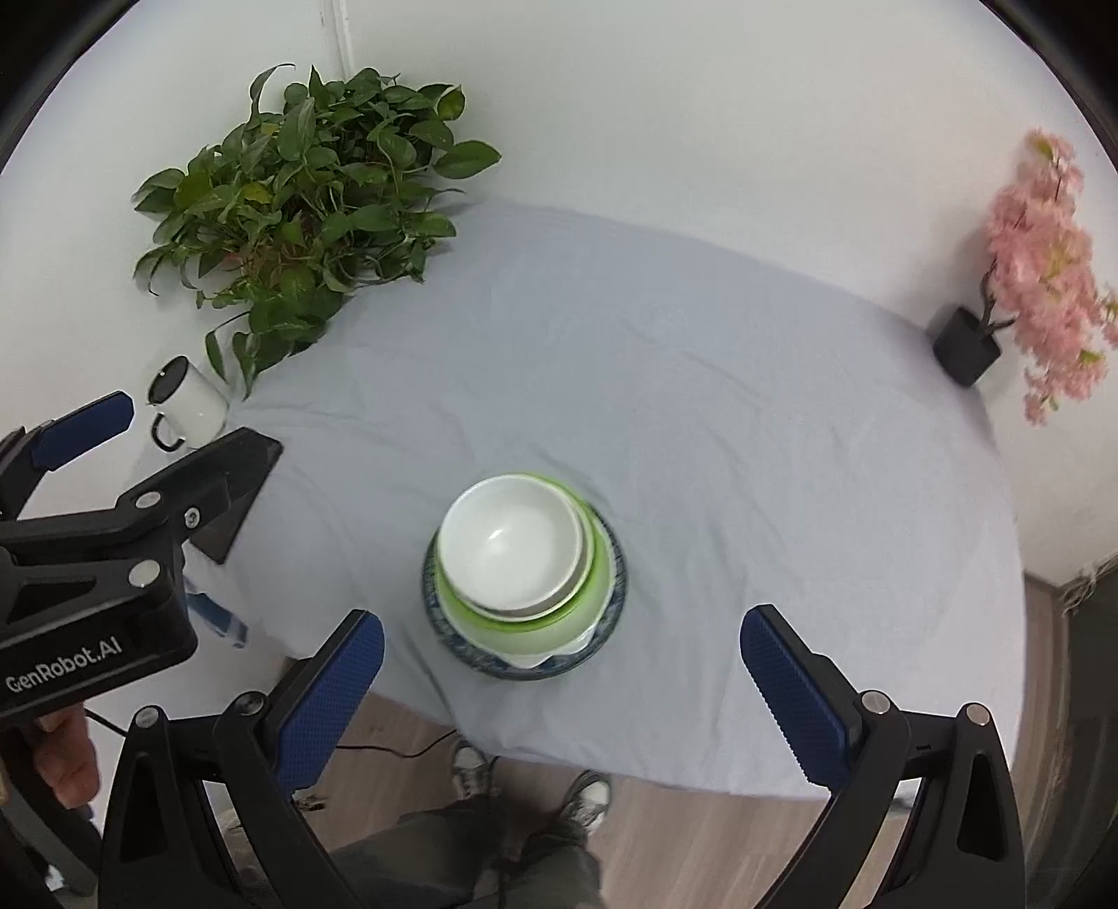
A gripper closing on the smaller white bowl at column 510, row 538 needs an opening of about 12 cm.
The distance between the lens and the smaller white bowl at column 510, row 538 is 37 cm.
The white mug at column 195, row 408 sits 48 cm from the camera.
